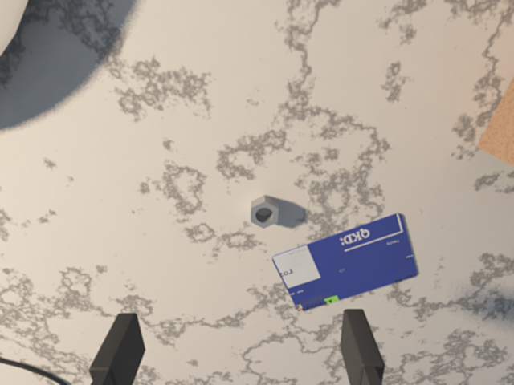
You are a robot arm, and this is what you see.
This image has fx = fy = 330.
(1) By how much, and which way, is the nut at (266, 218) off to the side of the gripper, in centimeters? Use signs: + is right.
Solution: 1.1
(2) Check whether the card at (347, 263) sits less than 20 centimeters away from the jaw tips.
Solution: Yes.
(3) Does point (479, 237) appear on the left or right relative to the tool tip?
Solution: right
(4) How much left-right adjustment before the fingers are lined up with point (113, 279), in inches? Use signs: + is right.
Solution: -3.6
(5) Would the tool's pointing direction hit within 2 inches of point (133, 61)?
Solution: No.
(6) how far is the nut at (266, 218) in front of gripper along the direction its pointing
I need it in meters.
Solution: 0.081
